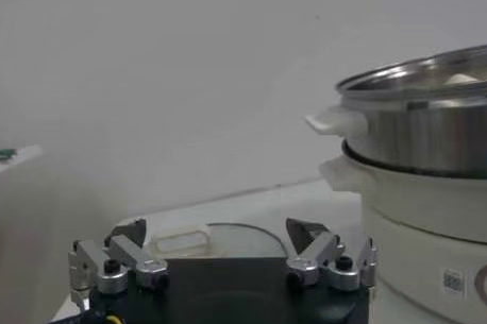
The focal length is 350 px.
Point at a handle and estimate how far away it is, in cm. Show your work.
Position in the image: (340, 121)
Opposite edges: (306, 117), (367, 125)
Apparent span = sqrt((367 - 306)**2 + (125 - 117)**2) = 62 px
True span ~ 6.4 cm
Depth = focal length * true span / apparent span = 350 * 6.4 / 62 = 36.1 cm
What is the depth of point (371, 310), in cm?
34.9
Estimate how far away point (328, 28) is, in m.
0.670
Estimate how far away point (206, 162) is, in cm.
74.7
